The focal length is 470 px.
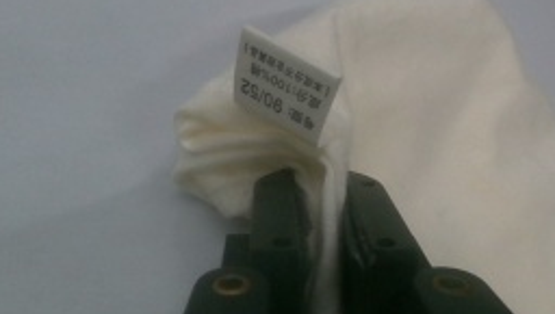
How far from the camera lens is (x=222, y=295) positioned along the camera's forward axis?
2.67 inches

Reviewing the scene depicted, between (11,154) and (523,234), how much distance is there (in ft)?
0.41

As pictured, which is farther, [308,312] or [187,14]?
[187,14]

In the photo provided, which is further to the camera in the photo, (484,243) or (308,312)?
(484,243)

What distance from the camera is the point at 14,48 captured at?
0.11 m

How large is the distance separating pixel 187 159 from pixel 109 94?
34mm

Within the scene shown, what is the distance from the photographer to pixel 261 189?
92mm

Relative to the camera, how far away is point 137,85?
119 mm

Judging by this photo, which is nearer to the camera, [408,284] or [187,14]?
[408,284]

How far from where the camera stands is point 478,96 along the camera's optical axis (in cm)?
13.1

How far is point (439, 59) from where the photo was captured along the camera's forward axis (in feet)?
0.42

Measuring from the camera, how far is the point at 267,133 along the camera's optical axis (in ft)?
0.31

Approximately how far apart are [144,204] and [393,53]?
0.07 m

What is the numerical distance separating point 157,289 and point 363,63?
71mm

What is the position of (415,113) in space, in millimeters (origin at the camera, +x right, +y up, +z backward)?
(34, 11, -118)

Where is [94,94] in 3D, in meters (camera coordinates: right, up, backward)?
(-0.044, 0.015, -0.114)

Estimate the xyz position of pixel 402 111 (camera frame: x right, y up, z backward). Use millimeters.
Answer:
(30, 11, -116)

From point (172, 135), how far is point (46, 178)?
29mm

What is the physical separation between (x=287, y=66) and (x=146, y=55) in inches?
2.15

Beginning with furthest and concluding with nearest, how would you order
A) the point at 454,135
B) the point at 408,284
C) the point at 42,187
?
the point at 454,135 > the point at 42,187 > the point at 408,284

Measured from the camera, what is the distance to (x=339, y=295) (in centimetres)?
8.6

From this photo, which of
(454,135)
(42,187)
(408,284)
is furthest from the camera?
(454,135)

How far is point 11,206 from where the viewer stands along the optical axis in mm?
97
